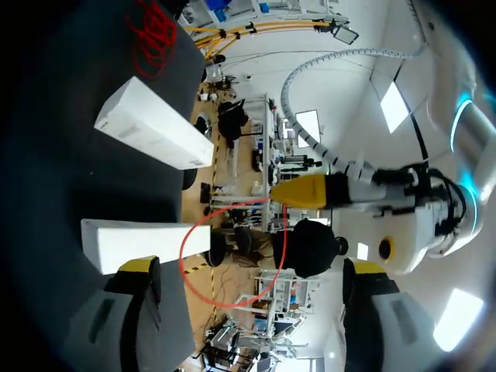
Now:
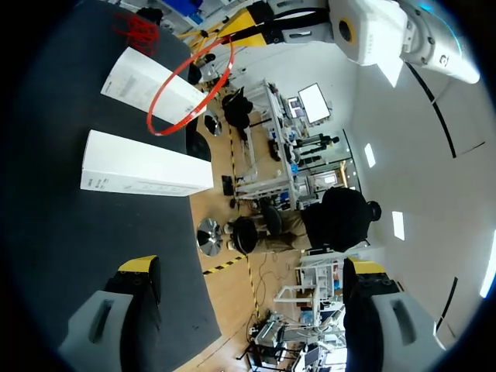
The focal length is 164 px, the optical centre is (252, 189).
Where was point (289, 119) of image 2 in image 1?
[279, 141]
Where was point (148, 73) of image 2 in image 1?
[154, 125]
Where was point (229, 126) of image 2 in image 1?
[219, 134]
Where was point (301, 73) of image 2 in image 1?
[303, 93]
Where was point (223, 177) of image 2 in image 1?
[202, 184]
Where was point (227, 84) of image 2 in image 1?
[228, 87]
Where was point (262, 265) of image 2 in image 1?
[224, 272]
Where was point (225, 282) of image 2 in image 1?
[190, 286]
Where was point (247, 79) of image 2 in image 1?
[249, 87]
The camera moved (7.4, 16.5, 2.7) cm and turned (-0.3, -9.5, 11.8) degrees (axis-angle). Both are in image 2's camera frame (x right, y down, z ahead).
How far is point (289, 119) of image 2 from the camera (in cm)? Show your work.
Match in image 1: (279, 141)
Lens distortion: too large to triangulate
Estimated depth ≈ 227.3 cm
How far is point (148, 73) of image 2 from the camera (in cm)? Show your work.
Match in image 1: (154, 125)
Lens distortion: too large to triangulate
Estimated depth ≈ 22.0 cm
